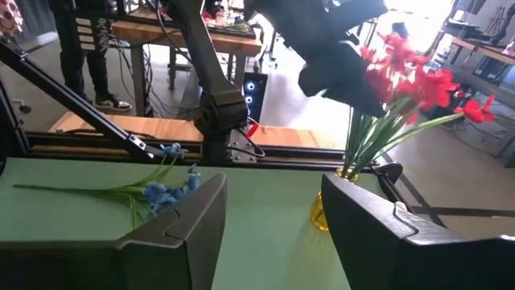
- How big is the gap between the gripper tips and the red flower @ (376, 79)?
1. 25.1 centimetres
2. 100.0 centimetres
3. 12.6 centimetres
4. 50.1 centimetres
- 1
